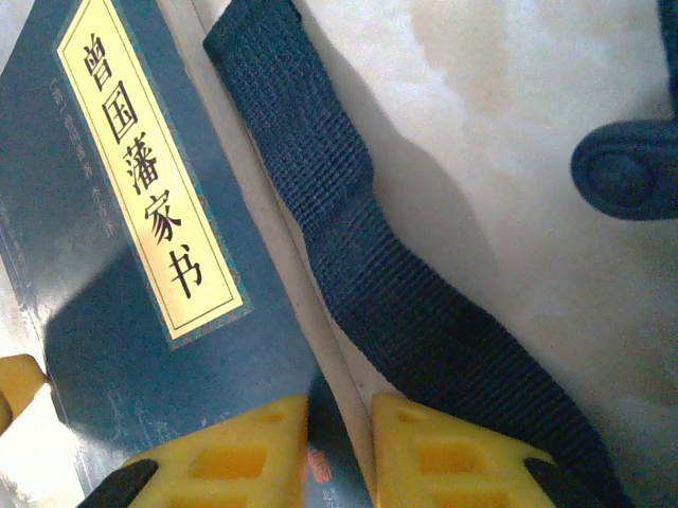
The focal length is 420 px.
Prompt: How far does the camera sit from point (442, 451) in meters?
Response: Around 0.071 meters.

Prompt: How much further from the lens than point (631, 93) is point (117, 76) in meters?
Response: Around 0.037 meters.

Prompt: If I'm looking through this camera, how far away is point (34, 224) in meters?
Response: Around 0.140 meters.

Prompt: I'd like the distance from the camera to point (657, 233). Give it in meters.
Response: Around 0.064 meters.

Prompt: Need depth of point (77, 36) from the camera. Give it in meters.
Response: Around 0.107 meters.

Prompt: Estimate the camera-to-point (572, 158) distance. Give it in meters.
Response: Around 0.063 meters.

